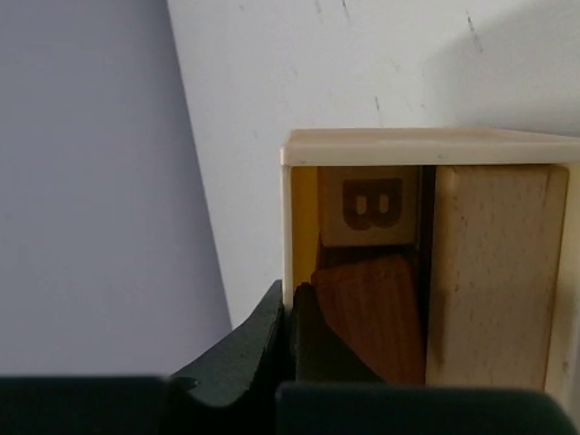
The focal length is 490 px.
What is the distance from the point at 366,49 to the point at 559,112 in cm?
11.1

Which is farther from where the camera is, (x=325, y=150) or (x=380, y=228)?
(x=380, y=228)

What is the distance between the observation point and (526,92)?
16.1cm

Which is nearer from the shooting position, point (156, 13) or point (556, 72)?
point (556, 72)

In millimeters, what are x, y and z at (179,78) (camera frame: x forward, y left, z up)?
(574, 127, 159)

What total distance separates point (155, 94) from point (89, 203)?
142mm

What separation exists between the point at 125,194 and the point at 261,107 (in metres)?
0.228

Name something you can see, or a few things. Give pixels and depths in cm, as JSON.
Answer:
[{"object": "light tan block", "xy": [493, 275], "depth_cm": 11.9}, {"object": "reddish-brown block", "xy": [375, 313], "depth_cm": 12.8}, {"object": "pale wooden box", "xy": [447, 147], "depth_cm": 11.0}]

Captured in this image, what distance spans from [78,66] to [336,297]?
506mm

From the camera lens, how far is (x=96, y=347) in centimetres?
49.2

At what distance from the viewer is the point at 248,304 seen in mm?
467

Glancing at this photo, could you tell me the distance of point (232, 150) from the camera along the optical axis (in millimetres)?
444

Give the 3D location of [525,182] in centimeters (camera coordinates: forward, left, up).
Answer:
(11.4, -5.6, 0.8)

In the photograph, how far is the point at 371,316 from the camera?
0.421ft

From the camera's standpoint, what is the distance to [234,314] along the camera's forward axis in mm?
517

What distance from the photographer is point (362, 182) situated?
13.7 cm

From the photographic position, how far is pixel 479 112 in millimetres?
180
